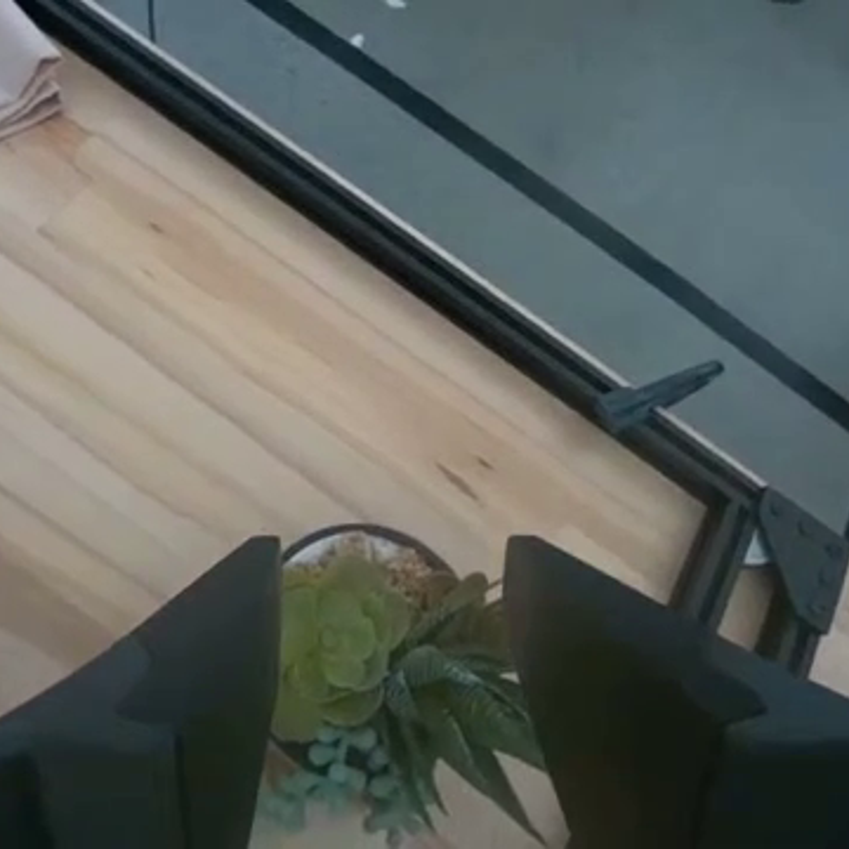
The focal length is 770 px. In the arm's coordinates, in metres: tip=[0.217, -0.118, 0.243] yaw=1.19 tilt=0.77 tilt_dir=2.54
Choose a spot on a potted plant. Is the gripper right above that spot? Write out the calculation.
Potted plant: pixel (373, 673)
Going straight down, the gripper lands at: (236, 681)
Offset right in the picture ≈ 0.043 m
Offset up in the picture ≈ -0.001 m
Picture right, in the arm's axes = (cos(yaw), sin(yaw)) = (cos(1.19), sin(1.19)) = (0.372, 0.928)
Picture up, in the arm's axes = (-sin(yaw), cos(yaw)) = (-0.928, 0.372)
Move = offset right * picture right + offset up * picture up = 0.043 * (0.372, 0.928) + (-0.001) * (-0.928, 0.372) = (0.017, 0.040) m
New position = tip + move = (0.217, -0.118) + (0.017, 0.040) = (0.234, -0.078) m
Distance to move = sqrt(0.017^2 + 0.040^2) = 0.043 m
Lined up (within 0.02 m)? 0.043 >= 0.02, so no
